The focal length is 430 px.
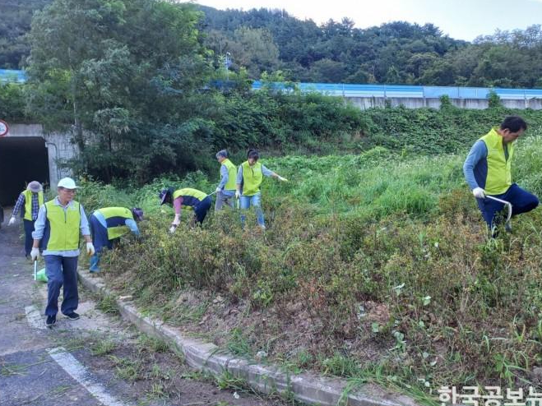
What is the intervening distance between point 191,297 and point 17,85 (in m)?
14.1

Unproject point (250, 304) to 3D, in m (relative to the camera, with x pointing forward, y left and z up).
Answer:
(4.24, 0.20, -0.99)

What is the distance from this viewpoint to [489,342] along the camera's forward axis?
115 inches

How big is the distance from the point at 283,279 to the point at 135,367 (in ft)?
5.11

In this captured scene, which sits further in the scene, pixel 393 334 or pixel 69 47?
pixel 69 47

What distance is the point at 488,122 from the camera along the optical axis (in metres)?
24.5

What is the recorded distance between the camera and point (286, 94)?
67.5 feet

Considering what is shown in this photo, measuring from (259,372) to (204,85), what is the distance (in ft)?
43.7

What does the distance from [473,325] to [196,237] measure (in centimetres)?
347

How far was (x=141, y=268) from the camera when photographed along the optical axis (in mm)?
5827

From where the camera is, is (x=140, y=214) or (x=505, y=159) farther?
(x=140, y=214)

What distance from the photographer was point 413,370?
3007 millimetres

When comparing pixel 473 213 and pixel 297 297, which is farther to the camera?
pixel 473 213

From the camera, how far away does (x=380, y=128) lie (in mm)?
21621

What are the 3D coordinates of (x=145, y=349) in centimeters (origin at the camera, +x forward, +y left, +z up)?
(425, 121, -142)

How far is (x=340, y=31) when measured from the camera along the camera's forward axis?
77.3 m

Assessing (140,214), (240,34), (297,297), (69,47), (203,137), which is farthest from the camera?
(240,34)

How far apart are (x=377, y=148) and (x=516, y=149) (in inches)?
338

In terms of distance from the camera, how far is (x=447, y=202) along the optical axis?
5.92m

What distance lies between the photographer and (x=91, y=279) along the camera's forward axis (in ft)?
21.5

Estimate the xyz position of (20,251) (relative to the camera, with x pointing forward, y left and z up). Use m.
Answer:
(9.72, 5.52, -1.06)

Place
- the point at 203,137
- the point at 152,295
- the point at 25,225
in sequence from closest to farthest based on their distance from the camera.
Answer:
the point at 152,295 → the point at 25,225 → the point at 203,137

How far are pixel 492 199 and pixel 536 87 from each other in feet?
143
